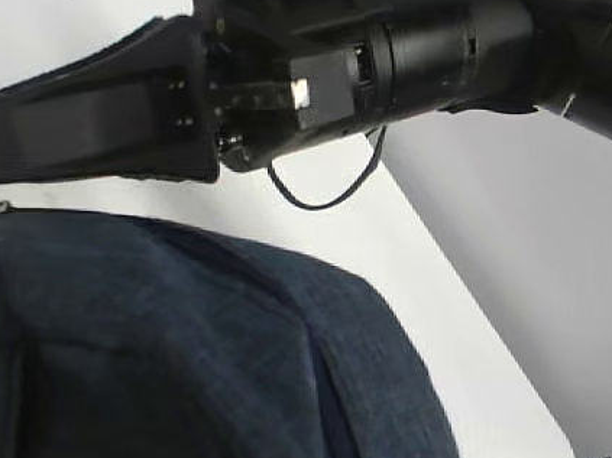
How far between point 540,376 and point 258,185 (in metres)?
0.347

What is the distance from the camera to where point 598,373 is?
0.680 metres

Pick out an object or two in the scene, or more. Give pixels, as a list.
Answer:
- lunch bag (100, 389)

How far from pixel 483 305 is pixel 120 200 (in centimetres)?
42.1

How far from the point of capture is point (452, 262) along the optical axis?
2.482ft

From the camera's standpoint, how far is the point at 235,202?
1.844ft

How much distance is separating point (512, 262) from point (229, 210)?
12.43 inches

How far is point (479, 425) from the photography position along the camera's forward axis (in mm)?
627

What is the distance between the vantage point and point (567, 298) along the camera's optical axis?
2.256 ft

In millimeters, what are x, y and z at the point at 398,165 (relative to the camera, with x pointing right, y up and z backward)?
(100, 69, -769)

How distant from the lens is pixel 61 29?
53.4cm

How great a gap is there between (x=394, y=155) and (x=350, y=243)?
163 millimetres

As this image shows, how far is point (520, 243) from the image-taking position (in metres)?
0.710

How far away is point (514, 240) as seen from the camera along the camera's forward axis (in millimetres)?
713

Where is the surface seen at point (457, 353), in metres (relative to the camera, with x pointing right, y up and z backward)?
(0.138, -0.113, -0.668)
